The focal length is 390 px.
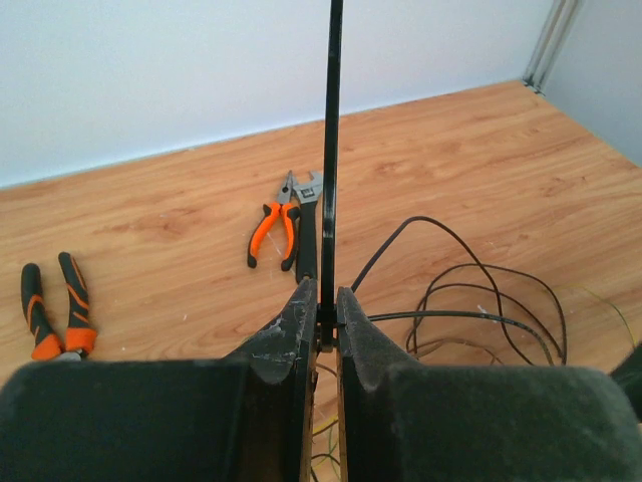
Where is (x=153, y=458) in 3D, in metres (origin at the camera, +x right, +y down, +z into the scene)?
(-0.013, 0.016, 0.029)

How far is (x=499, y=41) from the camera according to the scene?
705 millimetres

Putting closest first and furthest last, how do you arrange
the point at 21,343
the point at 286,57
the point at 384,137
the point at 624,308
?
the point at 21,343, the point at 624,308, the point at 286,57, the point at 384,137

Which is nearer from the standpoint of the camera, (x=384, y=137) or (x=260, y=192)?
(x=260, y=192)

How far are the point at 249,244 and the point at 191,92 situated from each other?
265 mm

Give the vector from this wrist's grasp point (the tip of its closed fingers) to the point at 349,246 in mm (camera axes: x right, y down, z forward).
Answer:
(28, -16, 330)

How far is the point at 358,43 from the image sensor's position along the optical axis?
1.985 feet

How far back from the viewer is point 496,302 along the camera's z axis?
430 millimetres

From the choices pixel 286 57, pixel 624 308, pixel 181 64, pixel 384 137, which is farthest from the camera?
pixel 384 137

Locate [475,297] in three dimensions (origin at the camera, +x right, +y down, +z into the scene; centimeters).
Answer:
(16.5, 5.9, 43.3)

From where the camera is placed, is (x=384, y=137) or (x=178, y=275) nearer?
(x=178, y=275)

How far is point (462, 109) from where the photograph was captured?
685 mm

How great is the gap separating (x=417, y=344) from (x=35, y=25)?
1.812ft

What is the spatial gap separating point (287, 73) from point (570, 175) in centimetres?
45.0

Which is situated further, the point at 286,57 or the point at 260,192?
the point at 286,57

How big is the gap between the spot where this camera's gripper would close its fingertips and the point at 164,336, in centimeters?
30.9

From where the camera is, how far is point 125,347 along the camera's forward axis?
389 mm

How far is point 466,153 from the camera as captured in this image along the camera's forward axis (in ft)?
1.981

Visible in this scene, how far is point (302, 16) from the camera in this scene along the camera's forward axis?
543mm

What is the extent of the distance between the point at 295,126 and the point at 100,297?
0.388m

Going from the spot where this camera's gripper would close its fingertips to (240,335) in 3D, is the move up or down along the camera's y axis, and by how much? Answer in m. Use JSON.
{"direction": "down", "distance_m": 0.075}

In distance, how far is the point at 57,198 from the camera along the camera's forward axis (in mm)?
527

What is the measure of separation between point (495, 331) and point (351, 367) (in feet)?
1.244

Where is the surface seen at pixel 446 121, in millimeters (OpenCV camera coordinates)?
(203, -209, 660)

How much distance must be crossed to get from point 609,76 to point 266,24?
58.1 cm

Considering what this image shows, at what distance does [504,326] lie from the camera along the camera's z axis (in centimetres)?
41.0

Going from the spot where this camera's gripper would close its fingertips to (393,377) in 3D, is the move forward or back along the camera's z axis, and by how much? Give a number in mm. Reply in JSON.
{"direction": "back", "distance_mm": 116}
